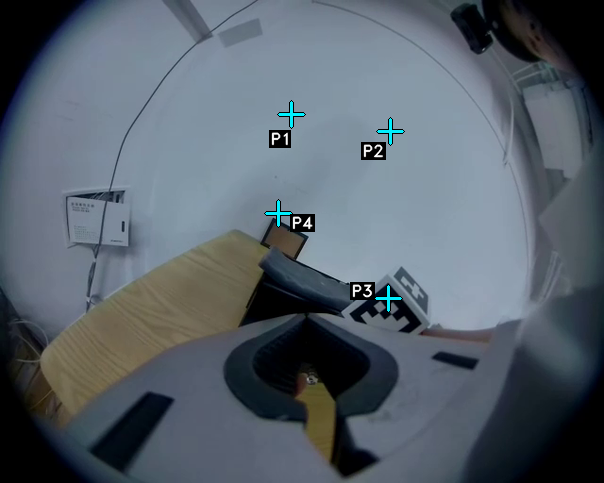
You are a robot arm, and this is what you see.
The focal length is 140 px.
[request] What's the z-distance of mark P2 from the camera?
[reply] About 420 mm from the camera.
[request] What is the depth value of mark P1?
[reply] Mark P1 sits about 410 mm away.
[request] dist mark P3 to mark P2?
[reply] Roughly 620 mm in a straight line.
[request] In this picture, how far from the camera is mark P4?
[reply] Looks like 511 mm.
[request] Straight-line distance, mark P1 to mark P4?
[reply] Around 370 mm, point to point.
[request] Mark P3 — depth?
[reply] Maybe 127 mm.
